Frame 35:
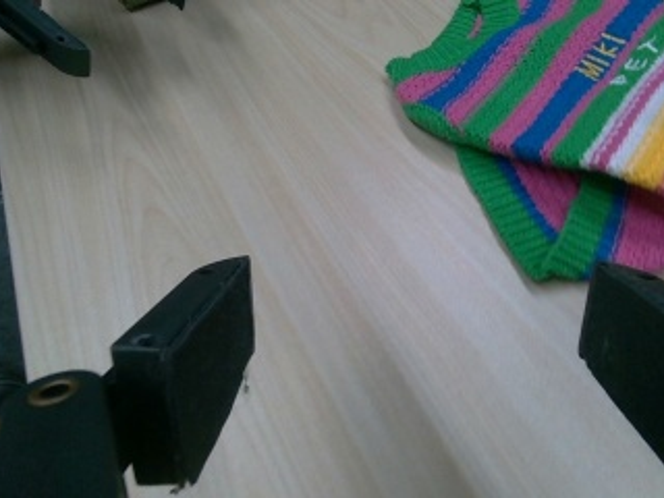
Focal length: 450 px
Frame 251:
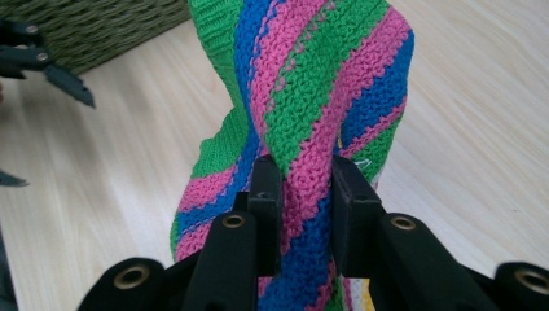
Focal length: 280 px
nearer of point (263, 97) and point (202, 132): point (263, 97)
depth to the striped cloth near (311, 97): 3.3 inches
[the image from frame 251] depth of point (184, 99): 11.5 inches
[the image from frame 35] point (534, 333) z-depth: 6.9 inches
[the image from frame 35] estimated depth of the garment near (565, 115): 8.2 inches
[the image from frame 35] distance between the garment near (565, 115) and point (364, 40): 5.9 inches
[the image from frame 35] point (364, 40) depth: 11.9 inches
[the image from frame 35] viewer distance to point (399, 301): 7.6 inches
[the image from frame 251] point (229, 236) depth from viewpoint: 2.4 inches
